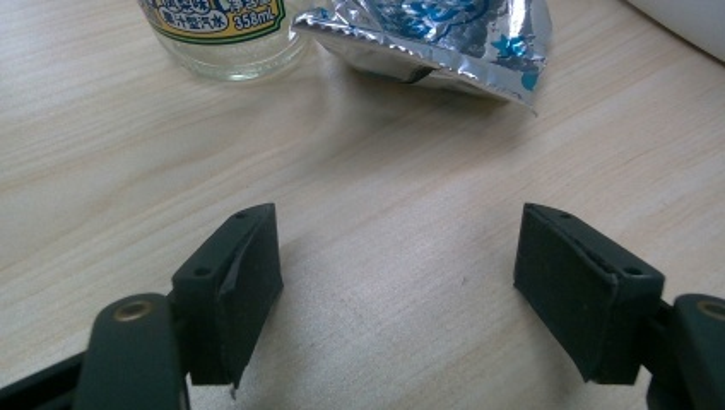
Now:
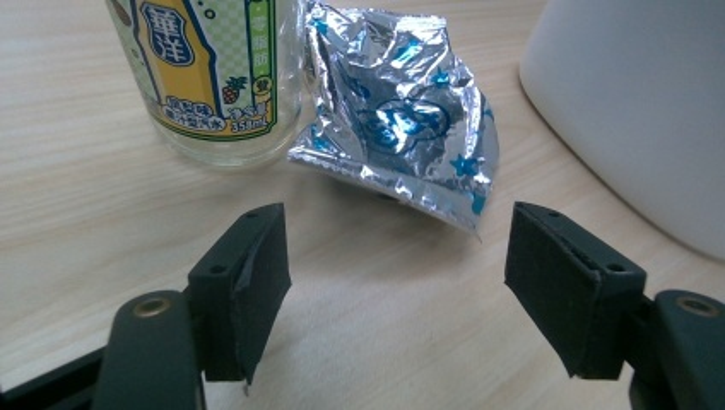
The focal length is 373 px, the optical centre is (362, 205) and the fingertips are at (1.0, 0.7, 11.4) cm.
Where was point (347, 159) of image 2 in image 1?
[364, 30]
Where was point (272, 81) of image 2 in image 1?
out of view
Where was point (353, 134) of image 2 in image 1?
[373, 20]
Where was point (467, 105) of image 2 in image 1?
out of view
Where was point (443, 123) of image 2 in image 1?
[480, 6]
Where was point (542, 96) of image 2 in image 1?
out of view
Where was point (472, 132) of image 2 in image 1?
[517, 8]
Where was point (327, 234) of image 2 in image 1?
[355, 135]
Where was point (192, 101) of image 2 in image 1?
out of view
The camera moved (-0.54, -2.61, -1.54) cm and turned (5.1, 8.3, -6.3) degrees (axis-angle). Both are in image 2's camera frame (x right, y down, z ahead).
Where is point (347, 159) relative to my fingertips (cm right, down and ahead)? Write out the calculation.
Match in image 1: (364, 30)
Lens distortion: small
Corrected for the turn = (364, 30) rotated by (-5.1, -8.3, 6.3) degrees = (328, 66)
Parallax in y = 66 - 159 = -93 px
Pixels from centre = 66 - 205 = -139 px
Depth = (focal length * move down - pixels from centre * move ahead) / parallax = (373 * (-2.61) - (-139) * (-1.54)) / (-93) = (-973.53 - 214.06) / (-93) = -1187.59 / (-93) = 12.8 cm
Right of the camera = (x - centre x) * depth / focal length = (347 - 362) * 12.8 / 373 = -0.5 cm
Down from the camera = (y - centre y) * depth / focal length = (159 - 205) * 12.8 / 373 = -1.6 cm
Offset = (right, down, depth) - fingertips = (-0.5, -1.6, 12.8) - (1.0, 0.7, 11.4) = (-1.5, -2.3, 1.4) cm
Is that point where the fingertips would close? no
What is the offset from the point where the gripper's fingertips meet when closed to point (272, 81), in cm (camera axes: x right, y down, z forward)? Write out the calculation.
Match in image 1: out of view, so can't triangulate
Estimated depth: about 12.7 cm
Right of the camera = (x - centre x) * depth / focal length = (272 - 362) * 12.7 / 373 = -3.1 cm
Down from the camera = (y - centre y) * depth / focal length = (81 - 205) * 12.7 / 373 = -4.2 cm
Offset = (right, down, depth) - fingertips = (-3.1, -4.2, 12.7) - (1.0, 0.7, 11.4) = (-4.1, -4.9, 1.3) cm
Is that point where the fingertips would close? no
